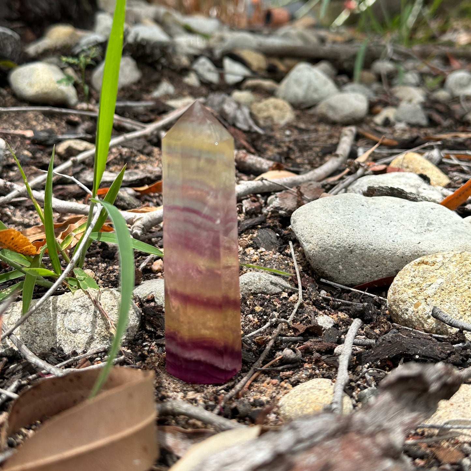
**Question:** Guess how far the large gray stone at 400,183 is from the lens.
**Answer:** 0.296m.

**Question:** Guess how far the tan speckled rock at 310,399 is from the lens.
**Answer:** 0.190m.

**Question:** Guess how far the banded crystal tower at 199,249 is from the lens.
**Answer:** 0.190m.

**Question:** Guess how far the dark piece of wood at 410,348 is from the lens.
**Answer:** 0.210m.

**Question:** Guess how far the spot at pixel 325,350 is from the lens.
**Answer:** 0.217m.

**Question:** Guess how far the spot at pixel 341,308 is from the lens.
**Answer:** 0.242m.

